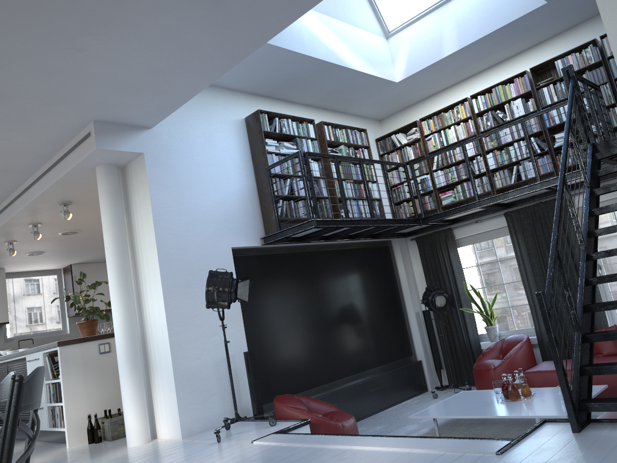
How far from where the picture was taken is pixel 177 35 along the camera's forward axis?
4273 mm

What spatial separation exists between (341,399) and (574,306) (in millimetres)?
4073

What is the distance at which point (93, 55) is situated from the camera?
434 cm

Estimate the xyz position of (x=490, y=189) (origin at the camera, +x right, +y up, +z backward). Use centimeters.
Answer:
(259, 29, -762)

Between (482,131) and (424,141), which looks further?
(424,141)

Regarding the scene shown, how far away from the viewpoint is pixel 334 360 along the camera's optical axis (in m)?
7.17

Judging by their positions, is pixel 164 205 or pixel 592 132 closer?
pixel 592 132

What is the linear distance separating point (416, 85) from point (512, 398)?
4641 mm

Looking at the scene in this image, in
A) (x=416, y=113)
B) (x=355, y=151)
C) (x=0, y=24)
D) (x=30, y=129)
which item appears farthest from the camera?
(x=416, y=113)

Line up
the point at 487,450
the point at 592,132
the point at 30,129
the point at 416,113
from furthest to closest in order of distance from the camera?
1. the point at 416,113
2. the point at 30,129
3. the point at 592,132
4. the point at 487,450

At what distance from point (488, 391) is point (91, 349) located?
188 inches

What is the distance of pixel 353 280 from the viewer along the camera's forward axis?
7.89 m

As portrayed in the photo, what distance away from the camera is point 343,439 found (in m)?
3.98

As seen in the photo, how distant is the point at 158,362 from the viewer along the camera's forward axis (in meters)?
5.61

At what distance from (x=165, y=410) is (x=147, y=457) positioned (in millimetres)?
763

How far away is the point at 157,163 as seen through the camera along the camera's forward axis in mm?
5933

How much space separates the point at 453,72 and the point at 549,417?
4.98 m

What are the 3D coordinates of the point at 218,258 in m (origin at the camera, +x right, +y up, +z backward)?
(-1.04, -0.56, -6.16)

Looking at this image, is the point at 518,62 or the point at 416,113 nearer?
the point at 518,62

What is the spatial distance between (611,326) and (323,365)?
353 cm

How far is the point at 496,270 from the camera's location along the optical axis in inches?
314

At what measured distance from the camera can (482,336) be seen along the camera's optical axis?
26.5 ft

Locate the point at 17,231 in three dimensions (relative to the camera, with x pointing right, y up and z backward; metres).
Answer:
(-4.42, -0.32, -8.11)
